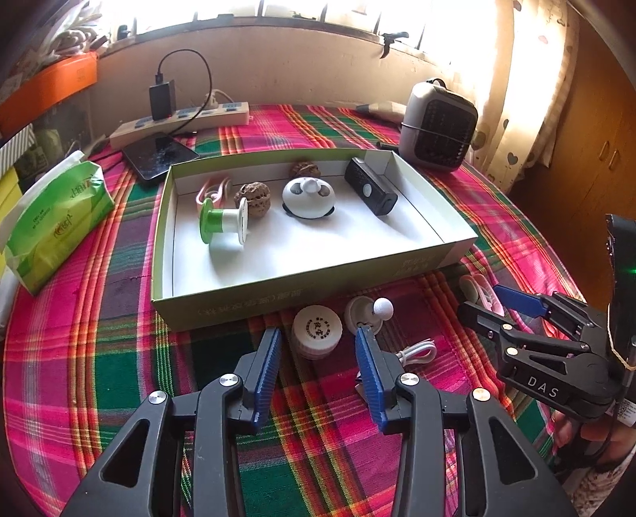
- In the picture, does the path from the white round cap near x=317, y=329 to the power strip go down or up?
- Up.
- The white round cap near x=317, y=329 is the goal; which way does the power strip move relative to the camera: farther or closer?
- Closer.
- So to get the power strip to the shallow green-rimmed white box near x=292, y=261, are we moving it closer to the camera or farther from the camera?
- Closer.
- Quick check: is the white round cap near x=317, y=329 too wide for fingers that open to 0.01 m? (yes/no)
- Yes.
